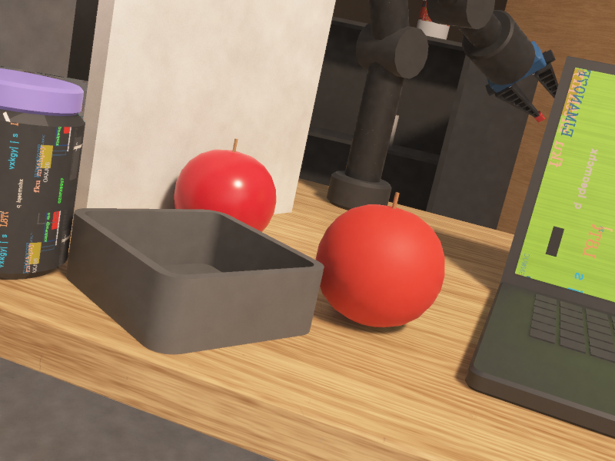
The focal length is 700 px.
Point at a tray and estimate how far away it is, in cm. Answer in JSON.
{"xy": [191, 300], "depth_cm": 34.1}
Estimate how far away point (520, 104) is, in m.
1.009
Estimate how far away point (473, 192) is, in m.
1.703
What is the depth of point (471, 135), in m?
1.589
